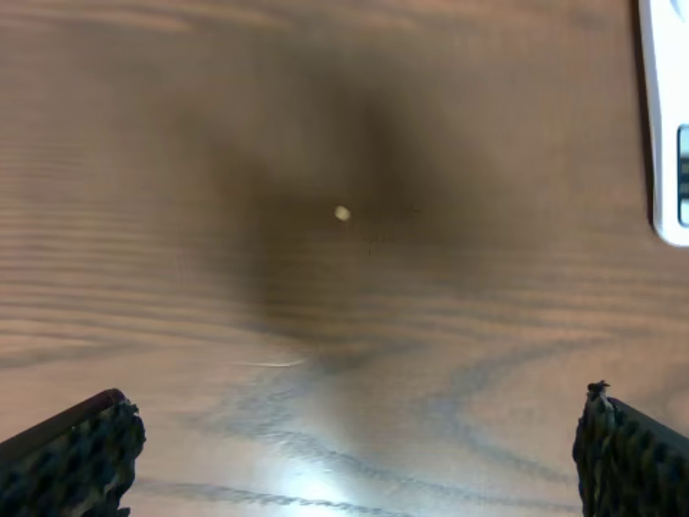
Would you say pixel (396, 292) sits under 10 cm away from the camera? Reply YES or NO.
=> NO
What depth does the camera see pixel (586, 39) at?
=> 26.8 cm
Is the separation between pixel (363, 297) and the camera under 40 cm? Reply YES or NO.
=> YES
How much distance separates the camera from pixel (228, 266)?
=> 25.5 cm
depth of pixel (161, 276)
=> 25.6 cm
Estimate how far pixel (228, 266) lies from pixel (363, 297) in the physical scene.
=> 7.5 cm
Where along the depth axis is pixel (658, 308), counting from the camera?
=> 24.4 cm
